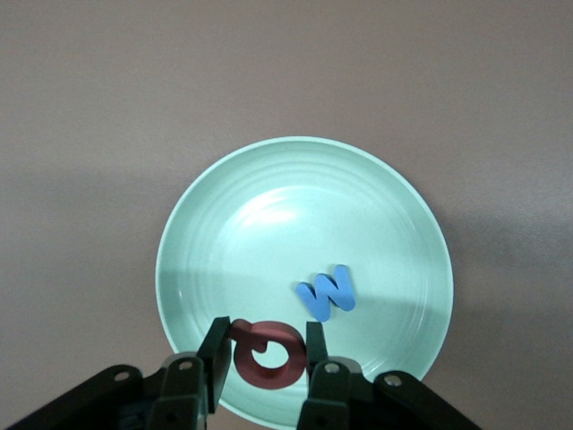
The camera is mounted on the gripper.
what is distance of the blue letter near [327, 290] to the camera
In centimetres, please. 24.5
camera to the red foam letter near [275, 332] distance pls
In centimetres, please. 15.5
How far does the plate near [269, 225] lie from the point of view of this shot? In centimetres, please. 25.4
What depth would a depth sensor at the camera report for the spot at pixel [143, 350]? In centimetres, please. 27.9
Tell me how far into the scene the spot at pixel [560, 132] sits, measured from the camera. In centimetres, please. 22.8
